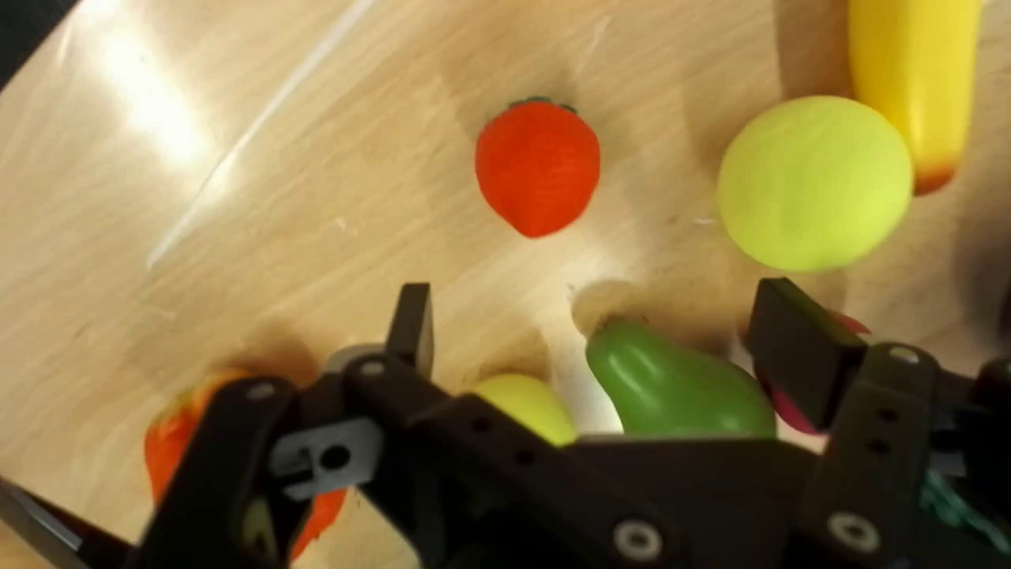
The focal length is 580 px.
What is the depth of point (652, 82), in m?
0.212
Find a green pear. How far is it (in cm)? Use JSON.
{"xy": [680, 383], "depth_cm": 24.0}
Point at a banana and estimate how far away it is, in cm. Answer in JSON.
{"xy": [916, 71], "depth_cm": 18.6}
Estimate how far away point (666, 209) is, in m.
0.240
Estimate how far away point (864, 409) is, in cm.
9.1
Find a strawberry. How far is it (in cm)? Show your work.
Position in the image: (539, 167)
Edge pixels: (494, 117), (582, 212)
Size in the image = sqrt((582 - 494)^2 + (212 - 117)^2) = 129 px
Real size ≈ 4.5 cm
Depth = focal length * real size / size in the image = 580 * 4.5 / 129 = 20.2 cm
